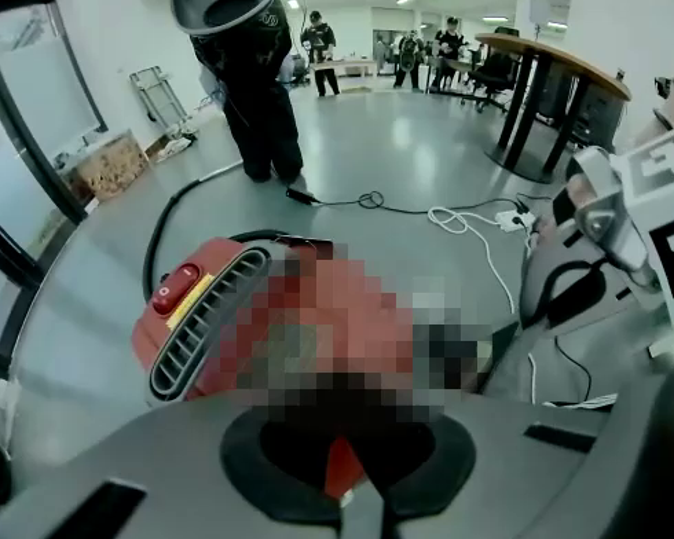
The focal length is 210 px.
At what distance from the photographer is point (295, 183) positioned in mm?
1022

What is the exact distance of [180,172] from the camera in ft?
4.352

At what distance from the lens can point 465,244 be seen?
723mm

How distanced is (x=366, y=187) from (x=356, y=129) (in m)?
0.831

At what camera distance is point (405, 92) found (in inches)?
89.54

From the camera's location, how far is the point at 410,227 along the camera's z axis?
78.6 cm

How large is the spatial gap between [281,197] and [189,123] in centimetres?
247.5

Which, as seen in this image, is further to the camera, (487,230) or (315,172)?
(315,172)

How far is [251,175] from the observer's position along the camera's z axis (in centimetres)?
104.4

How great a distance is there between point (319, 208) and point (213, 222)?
515mm

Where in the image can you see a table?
(548, 76)

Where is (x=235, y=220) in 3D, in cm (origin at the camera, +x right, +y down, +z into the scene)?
(-46.5, -22.4, 89.6)

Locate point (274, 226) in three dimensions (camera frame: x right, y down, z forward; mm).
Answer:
(-262, -182, 847)

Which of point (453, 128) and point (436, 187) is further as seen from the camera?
point (453, 128)

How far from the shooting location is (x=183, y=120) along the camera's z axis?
79.67 inches

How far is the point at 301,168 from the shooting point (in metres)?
1.032

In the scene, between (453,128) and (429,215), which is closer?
(429,215)

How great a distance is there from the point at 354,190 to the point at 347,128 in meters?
0.895
